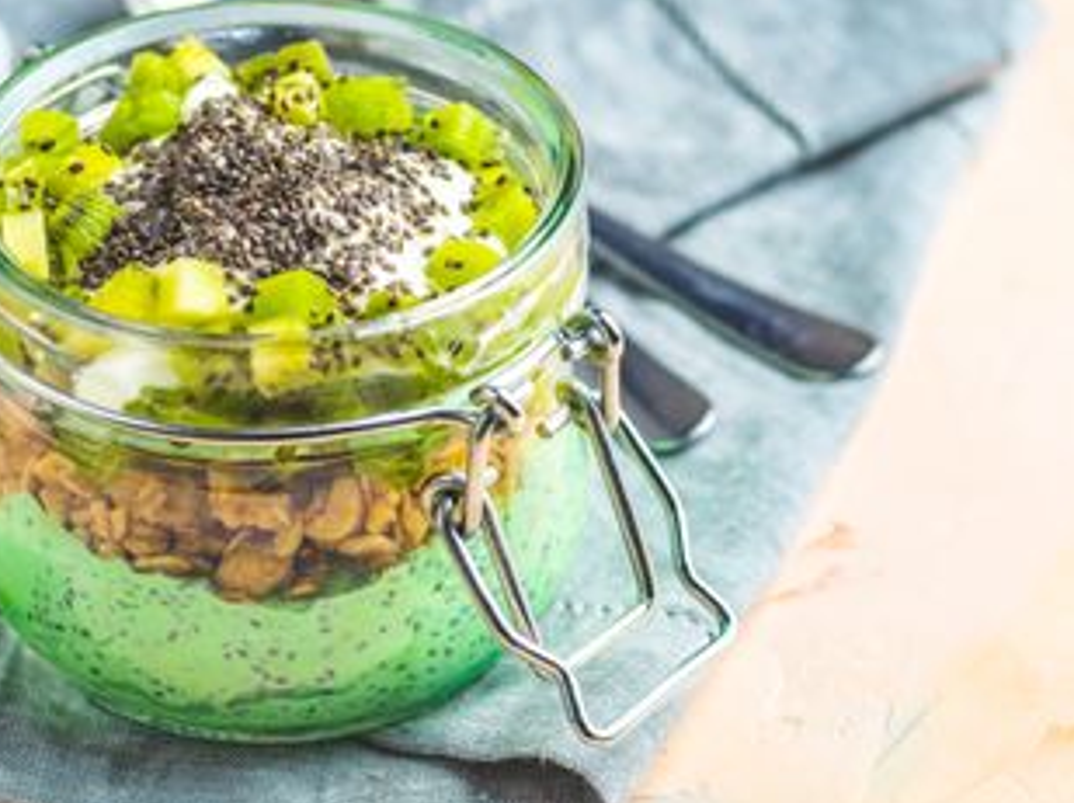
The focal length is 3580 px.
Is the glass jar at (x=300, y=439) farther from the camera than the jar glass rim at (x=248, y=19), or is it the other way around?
jar glass rim
